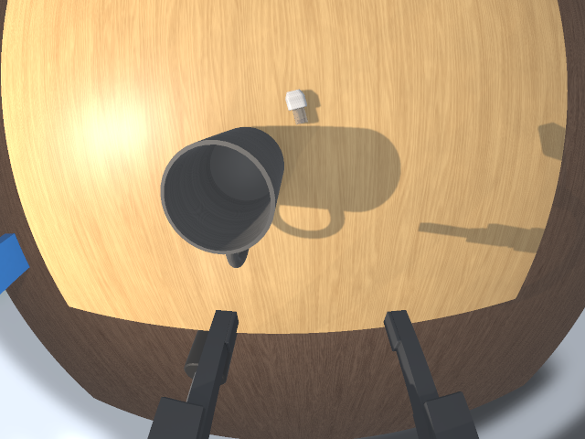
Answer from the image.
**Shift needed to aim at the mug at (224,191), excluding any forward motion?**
0.089 m to the left / 0.019 m up

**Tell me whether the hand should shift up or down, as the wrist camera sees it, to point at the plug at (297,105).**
up

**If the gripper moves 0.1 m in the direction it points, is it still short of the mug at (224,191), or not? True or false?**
true

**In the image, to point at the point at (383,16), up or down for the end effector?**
up

